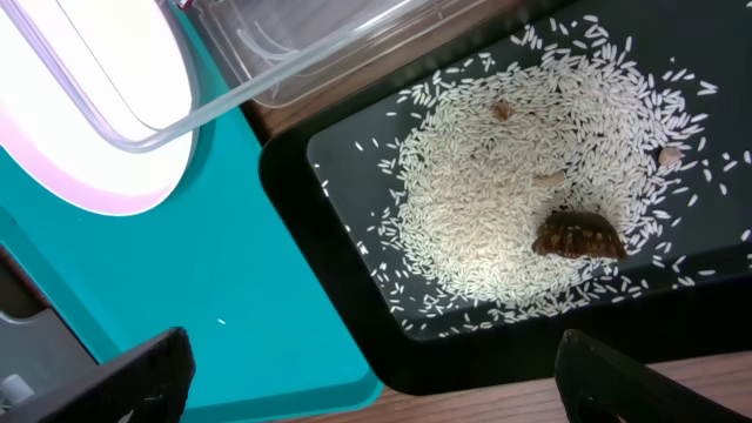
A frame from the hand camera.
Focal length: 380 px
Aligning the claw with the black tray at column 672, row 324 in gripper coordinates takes 7 in right and 3 in down.
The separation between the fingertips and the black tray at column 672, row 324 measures 8 in.
